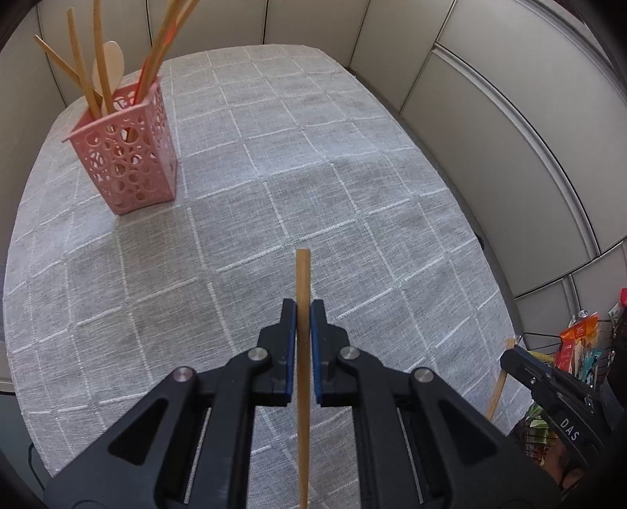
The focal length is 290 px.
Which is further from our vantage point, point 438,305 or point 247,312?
point 438,305

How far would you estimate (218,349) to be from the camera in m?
0.15

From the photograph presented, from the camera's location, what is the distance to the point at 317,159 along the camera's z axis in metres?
0.23

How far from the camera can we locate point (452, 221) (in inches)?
9.02

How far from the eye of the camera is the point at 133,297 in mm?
151

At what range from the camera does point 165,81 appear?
0.27 metres

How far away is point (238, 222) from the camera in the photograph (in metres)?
0.19

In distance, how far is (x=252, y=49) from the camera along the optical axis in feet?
1.09

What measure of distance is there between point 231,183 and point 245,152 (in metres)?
0.04

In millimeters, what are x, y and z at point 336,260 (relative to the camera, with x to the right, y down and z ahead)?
(28, 11, 192)

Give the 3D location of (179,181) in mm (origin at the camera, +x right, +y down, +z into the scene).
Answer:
(-115, -60, 202)

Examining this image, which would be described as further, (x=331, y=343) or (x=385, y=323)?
(x=385, y=323)

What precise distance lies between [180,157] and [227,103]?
0.348 feet

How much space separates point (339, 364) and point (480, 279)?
0.23 meters

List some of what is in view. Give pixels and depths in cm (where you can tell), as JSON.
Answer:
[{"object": "wooden stick", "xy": [303, 352], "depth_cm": 10.3}, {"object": "pale wooden spoon", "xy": [111, 68]}, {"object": "pink holder", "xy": [127, 156], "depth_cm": 13.4}]

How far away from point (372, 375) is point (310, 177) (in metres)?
0.19

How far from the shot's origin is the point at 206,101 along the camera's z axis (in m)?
0.26

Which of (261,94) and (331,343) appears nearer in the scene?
(331,343)
